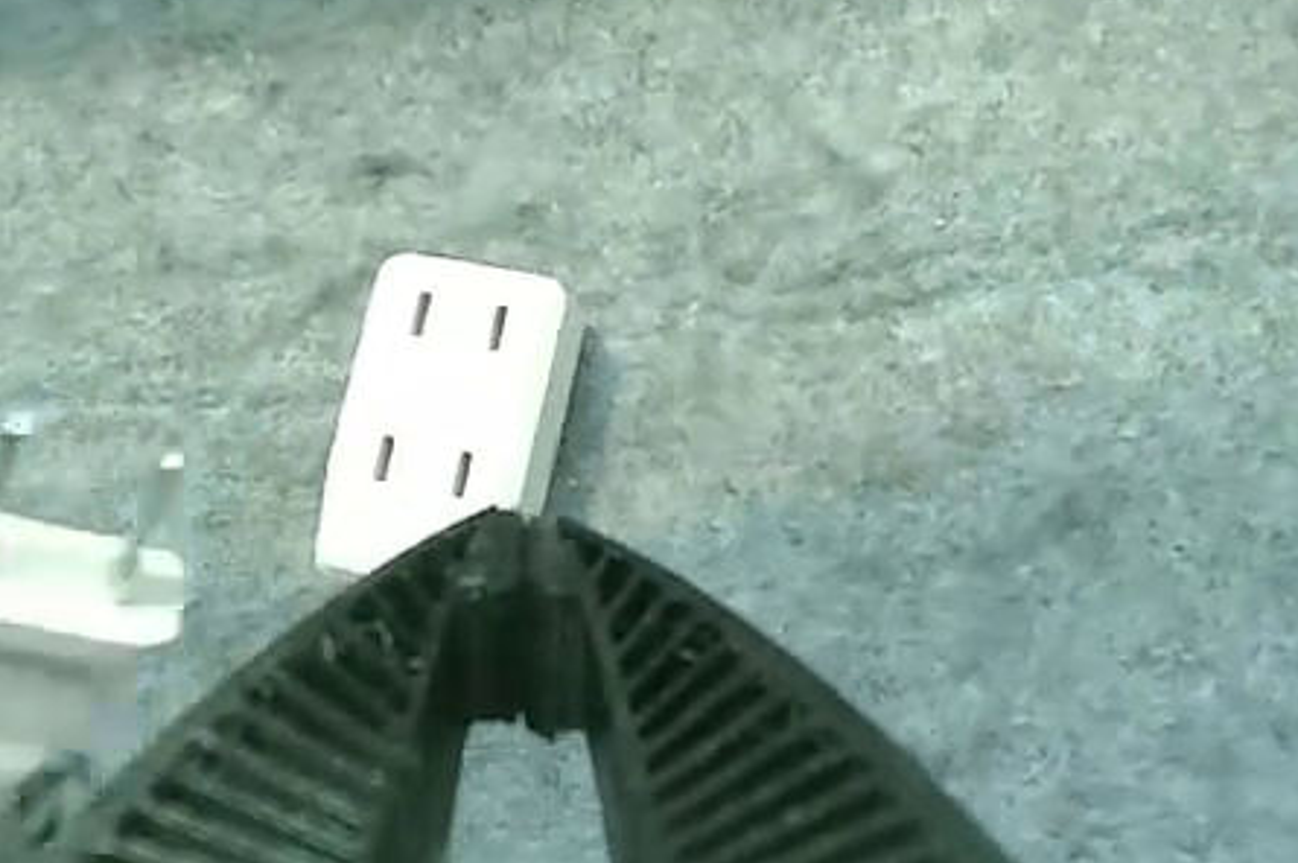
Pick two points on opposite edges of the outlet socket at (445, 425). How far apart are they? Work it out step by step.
Physical size ≈ 3.2 cm
Edge pixels: (343, 402), (557, 450)
Size in the image = √((557 − 343)² + (450 − 402)²) = 219 px
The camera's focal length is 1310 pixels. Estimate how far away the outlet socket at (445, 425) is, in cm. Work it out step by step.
Distance = focal length × physical size ÷ size in the image = 1310 × 3.2 ÷ 219 = 19.1 cm
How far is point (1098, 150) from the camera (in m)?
0.220
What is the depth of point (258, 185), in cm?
22.1
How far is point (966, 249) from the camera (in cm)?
21.7
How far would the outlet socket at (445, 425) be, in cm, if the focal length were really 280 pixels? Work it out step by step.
Distance = focal length × physical size ÷ size in the image = 280 × 3.2 ÷ 219 = 4.1 cm
